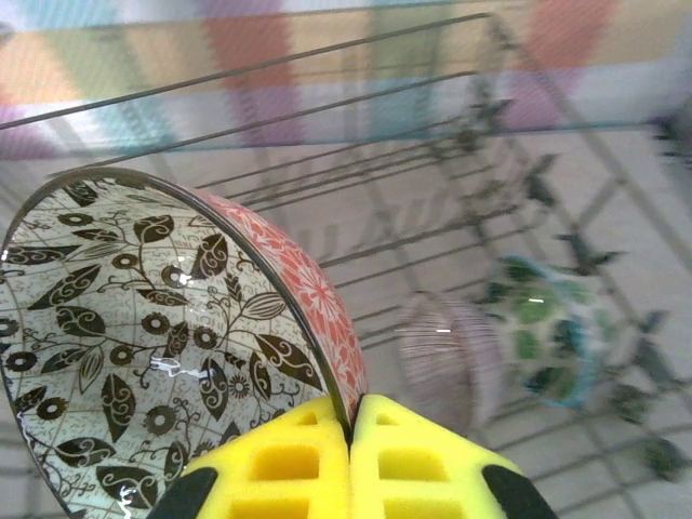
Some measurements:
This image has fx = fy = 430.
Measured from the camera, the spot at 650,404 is 15.3 inches away.
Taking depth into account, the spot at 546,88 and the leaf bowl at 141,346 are 22.1 inches apart.
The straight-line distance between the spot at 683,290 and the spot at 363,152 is 15.2 inches.
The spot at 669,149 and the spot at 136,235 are 26.4 inches apart.
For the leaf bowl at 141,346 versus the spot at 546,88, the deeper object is the spot at 546,88.
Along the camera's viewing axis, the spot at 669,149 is 22.0 inches out.
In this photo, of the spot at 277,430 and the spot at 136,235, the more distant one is the spot at 136,235.
